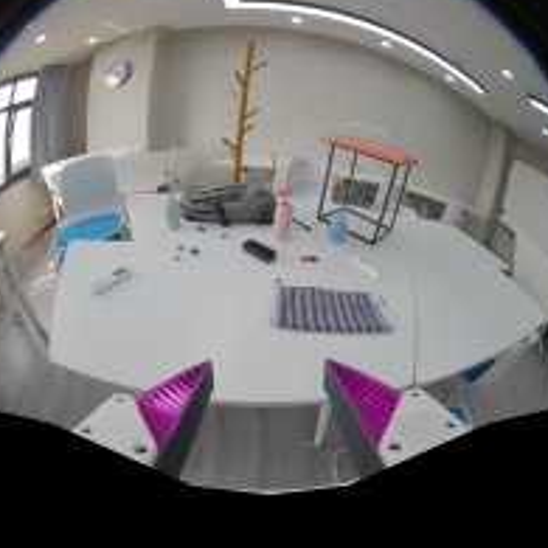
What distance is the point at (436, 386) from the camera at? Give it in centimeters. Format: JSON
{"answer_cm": 136.6}
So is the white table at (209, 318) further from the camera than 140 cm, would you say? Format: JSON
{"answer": false}
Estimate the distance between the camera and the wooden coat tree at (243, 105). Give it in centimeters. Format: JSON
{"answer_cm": 127.3}
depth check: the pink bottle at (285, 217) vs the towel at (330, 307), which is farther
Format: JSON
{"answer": "pink bottle"}
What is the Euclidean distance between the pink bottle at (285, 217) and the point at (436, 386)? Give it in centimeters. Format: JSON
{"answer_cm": 161.7}
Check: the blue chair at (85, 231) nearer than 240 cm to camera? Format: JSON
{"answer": true}
